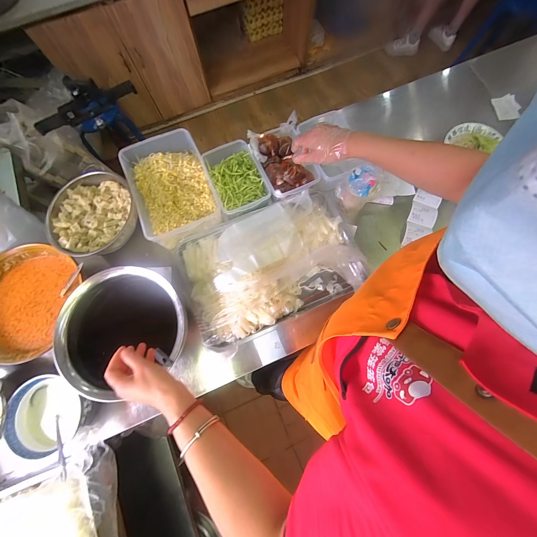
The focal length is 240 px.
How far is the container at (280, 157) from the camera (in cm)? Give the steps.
Edge pixels: (249, 129), (280, 198)
Actual span ≈ 22.7 cm
Apparent span = √((280 - 249)² + (198 - 129)²) = 76 px
Distance from the camera = focal length × actual span / apparent span = 240 × 22.7 / 76 = 71.7 cm
